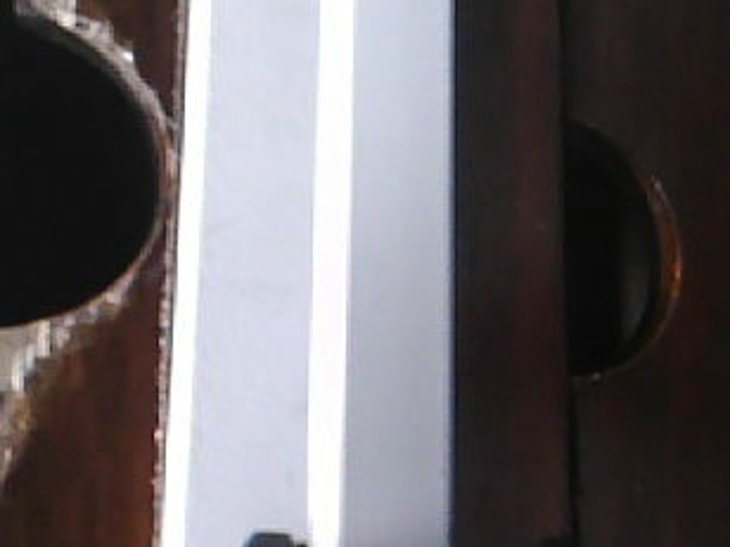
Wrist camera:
Measured from the camera, the surface at <565, 261> is 166 millimeters away.
Judging by eye, the surface at <420, 76> is 126 millimeters from the camera.
In this photo, of the surface at <449, 536> and the surface at <29, 88>, the more distant one is the surface at <29, 88>.
